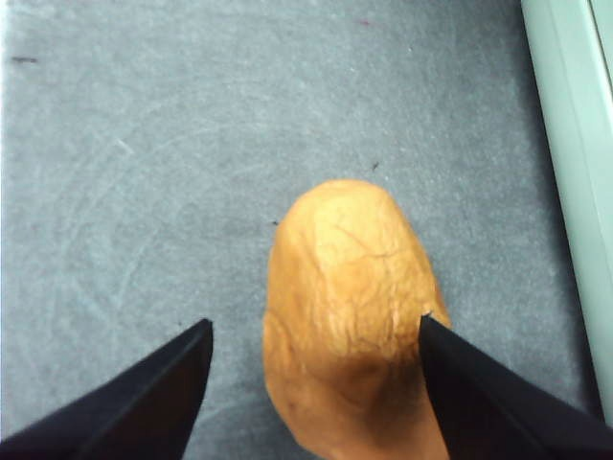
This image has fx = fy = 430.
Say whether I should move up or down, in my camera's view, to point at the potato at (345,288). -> up
